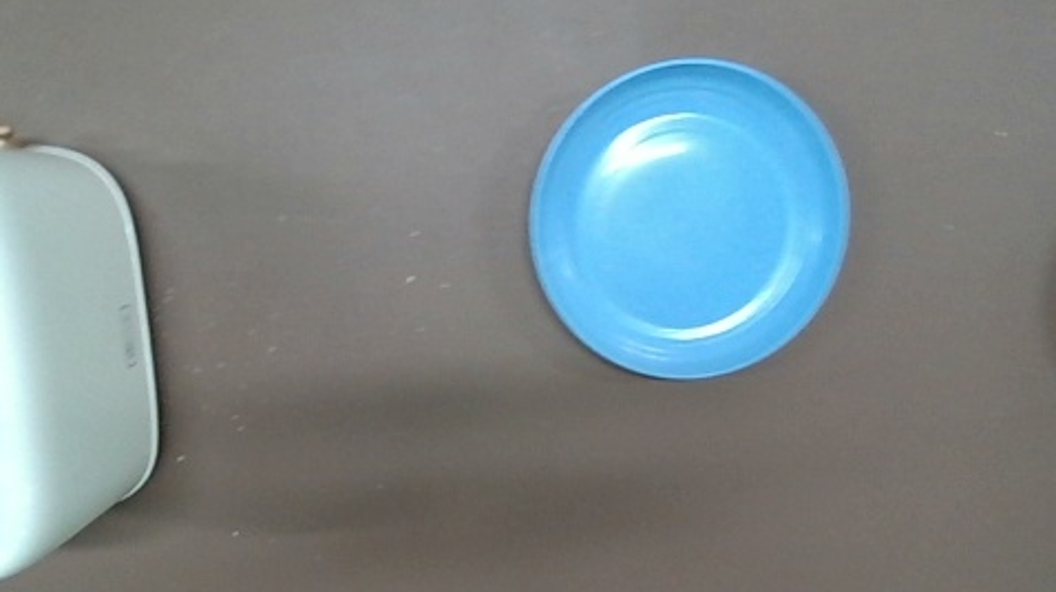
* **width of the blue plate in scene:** 20 cm
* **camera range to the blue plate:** 55 cm
